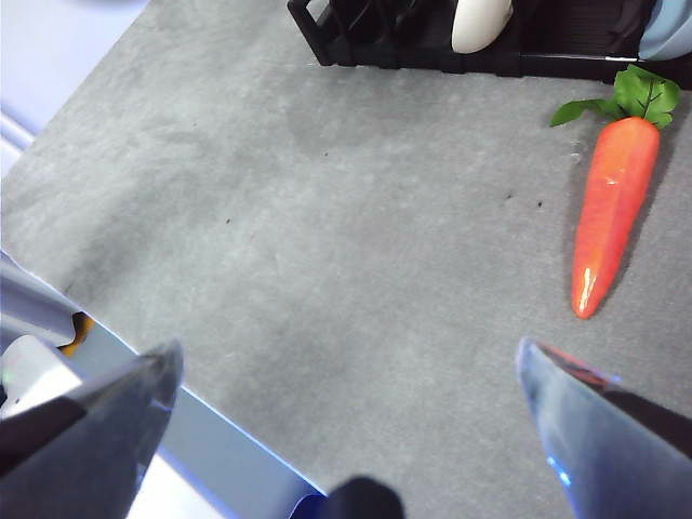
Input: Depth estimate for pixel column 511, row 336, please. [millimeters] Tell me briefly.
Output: 328 mm from the camera.
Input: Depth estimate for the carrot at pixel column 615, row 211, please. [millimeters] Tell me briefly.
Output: 314 mm from the camera.
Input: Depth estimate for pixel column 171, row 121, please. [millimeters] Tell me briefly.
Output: 628 mm from the camera.
